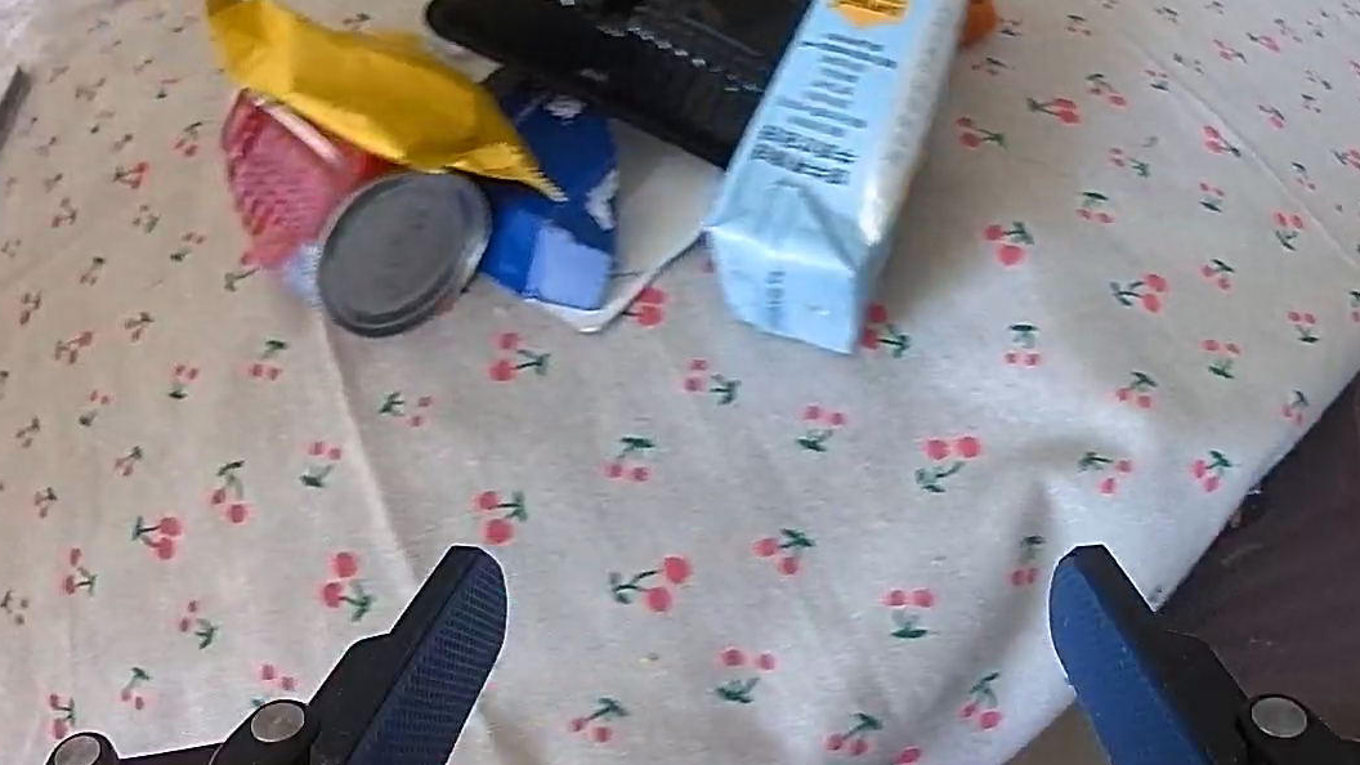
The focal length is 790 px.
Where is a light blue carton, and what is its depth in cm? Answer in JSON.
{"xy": [846, 146], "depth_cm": 17.5}
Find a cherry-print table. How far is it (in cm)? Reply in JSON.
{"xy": [756, 506], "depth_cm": 18.3}
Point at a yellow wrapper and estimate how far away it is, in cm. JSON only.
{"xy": [357, 88], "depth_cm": 15.9}
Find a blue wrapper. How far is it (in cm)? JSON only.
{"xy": [550, 210], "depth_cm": 19.7}
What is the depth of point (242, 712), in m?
0.143
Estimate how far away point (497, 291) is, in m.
0.208
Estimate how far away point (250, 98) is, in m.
0.179
